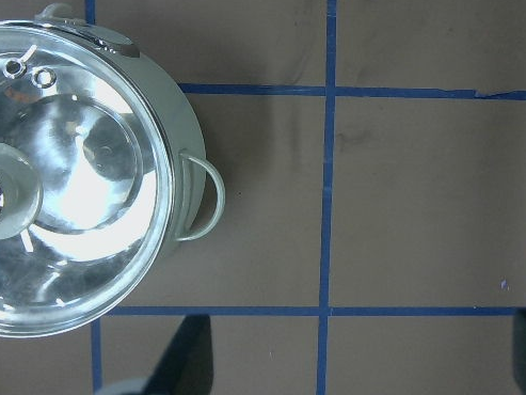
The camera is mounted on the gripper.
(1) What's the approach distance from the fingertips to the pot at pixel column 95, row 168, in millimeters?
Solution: Approximately 262 mm.
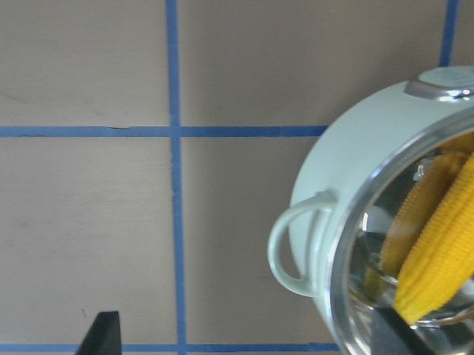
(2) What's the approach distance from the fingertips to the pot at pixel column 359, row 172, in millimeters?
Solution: Approximately 114 mm.
